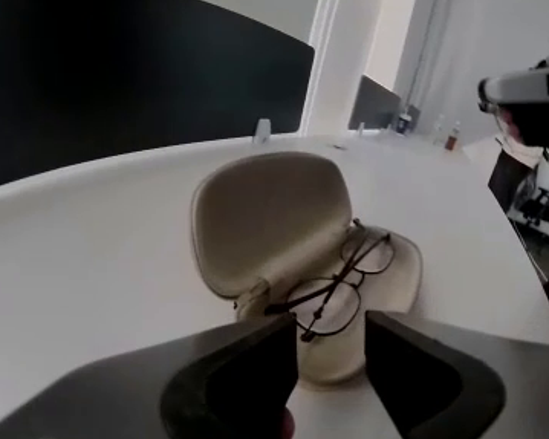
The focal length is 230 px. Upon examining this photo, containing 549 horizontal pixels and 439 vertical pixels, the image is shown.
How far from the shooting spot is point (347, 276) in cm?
17.2

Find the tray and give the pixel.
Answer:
(402, 269)

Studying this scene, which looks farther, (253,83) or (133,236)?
(253,83)

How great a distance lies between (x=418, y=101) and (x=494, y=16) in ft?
5.498

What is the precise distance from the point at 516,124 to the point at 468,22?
3.438 m

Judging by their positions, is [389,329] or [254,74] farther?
[254,74]

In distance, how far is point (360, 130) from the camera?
38.03 inches

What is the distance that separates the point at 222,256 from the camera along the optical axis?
0.460 feet

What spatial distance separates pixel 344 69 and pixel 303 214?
4.264 ft

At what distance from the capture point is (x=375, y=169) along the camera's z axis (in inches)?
19.79

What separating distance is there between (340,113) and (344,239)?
1.300 metres

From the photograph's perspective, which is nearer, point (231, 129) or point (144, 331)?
point (144, 331)

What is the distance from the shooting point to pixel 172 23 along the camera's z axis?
0.272 meters

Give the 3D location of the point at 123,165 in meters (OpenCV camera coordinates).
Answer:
(-0.235, -0.077, 0.336)

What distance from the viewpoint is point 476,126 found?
2.038m

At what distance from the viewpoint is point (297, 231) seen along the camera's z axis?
0.577ft

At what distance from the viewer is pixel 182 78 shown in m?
0.337

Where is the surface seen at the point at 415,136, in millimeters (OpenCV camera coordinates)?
(1095, -664, 1531)
